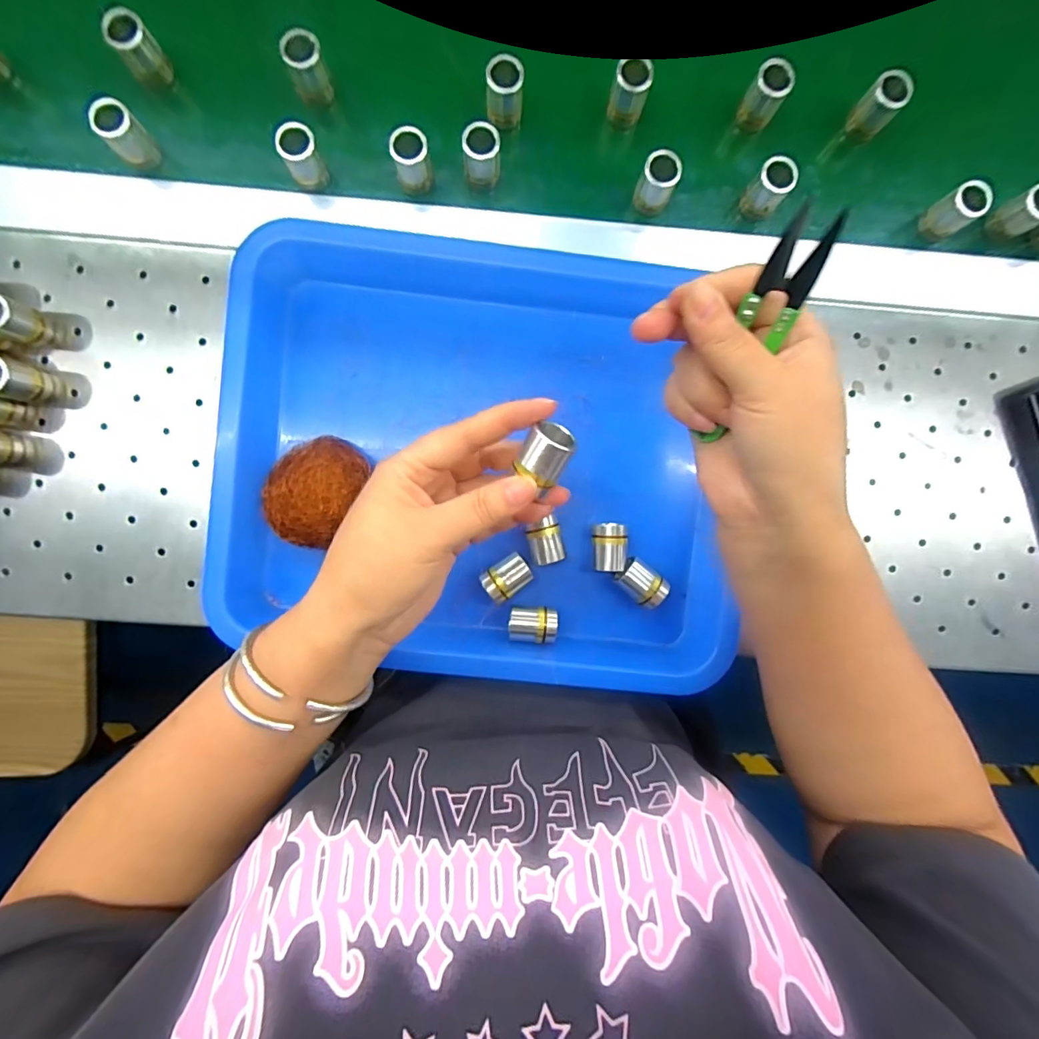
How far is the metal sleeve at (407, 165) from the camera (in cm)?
30.7
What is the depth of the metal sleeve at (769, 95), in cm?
31.8
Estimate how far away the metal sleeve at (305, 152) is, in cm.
30.5
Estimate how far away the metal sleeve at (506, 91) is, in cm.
31.2
